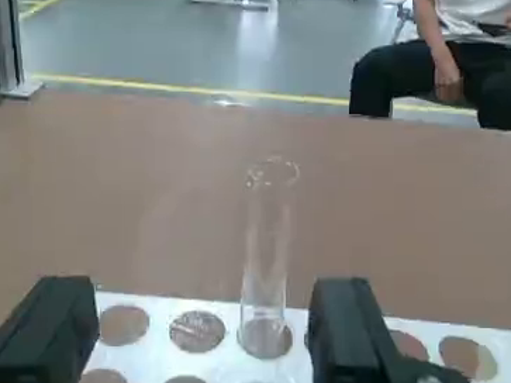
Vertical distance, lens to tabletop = 28 centimeters
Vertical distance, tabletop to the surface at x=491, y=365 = 10 centimeters
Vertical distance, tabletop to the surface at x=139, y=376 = 10 centimeters
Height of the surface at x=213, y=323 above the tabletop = 10 centimeters
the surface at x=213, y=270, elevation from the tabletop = 0 centimeters
